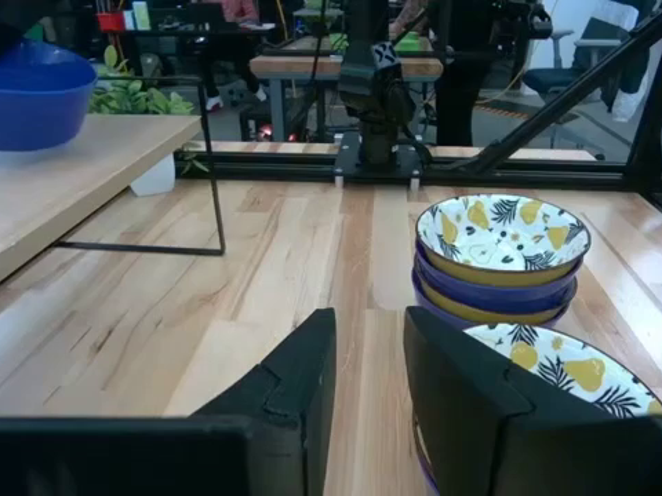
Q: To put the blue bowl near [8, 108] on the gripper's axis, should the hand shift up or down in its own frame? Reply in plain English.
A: The gripper should go up.
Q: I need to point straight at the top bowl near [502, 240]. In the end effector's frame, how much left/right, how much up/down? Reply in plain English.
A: It's 13.2cm right and 6.3cm down.
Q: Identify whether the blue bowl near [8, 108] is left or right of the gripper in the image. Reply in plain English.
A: Going by the photo, left.
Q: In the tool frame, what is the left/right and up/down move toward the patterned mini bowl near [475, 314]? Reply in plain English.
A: Move 8.7cm right and 8.9cm down.
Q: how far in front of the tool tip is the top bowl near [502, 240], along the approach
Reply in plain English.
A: 26.1cm forward.
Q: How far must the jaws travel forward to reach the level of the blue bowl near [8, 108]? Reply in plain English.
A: Approx. 19.7cm.
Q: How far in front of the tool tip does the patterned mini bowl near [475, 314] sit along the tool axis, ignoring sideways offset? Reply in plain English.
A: Around 17.7cm forward.
